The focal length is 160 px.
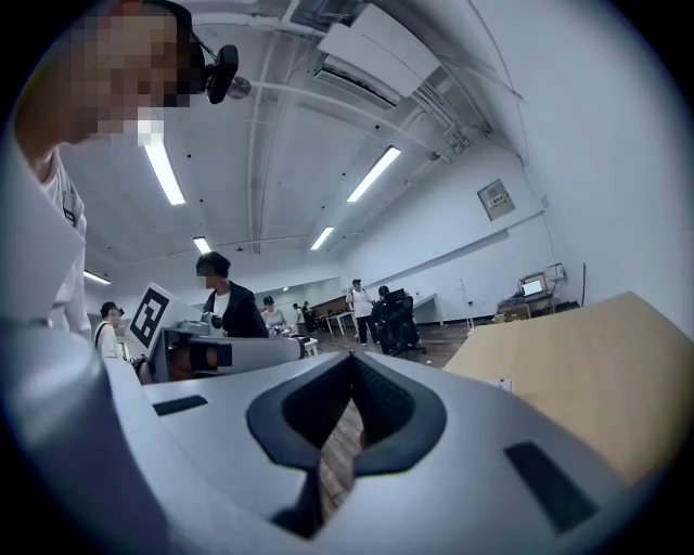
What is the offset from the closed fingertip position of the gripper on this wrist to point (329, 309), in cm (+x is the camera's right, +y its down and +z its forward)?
(-81.5, 128.2, 595.4)

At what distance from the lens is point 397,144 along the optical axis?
2.196 m

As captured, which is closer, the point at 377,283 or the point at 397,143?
the point at 397,143

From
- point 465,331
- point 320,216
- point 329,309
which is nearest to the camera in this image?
point 465,331

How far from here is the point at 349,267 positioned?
6011 mm

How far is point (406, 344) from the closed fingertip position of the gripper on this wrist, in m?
2.597

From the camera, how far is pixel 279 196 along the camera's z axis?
299.7 cm

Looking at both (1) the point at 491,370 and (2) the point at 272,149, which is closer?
(1) the point at 491,370

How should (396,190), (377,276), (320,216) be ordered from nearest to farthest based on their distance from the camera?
(396,190)
(320,216)
(377,276)

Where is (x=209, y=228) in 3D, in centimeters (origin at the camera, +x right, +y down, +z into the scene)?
(-337.5, -110.2, 312.6)

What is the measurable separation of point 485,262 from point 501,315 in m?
0.976

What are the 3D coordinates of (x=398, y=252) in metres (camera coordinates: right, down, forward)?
(1.200, -0.560, 4.014)

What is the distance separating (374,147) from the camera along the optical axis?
236.6 centimetres

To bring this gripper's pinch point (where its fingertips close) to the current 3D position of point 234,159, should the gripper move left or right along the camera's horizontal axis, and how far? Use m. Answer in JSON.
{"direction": "left", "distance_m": 1.799}

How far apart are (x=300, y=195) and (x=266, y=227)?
1306 mm

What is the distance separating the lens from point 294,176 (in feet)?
8.580

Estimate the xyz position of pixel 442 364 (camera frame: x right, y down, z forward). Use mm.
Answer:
(1212, 1196, 1830)

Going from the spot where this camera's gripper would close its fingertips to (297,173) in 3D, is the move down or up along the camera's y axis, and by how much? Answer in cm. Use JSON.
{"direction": "up", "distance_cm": 184.8}

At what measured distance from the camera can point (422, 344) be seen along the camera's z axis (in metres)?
2.744

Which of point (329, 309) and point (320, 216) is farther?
point (329, 309)

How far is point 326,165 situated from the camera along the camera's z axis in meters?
2.577

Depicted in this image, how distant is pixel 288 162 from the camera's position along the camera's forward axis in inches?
89.65

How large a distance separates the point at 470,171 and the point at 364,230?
125.41 inches

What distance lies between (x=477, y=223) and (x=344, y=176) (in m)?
2.622

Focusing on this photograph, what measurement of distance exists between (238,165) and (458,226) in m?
3.968

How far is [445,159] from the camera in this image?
235.1 centimetres

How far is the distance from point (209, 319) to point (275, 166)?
2.980 metres
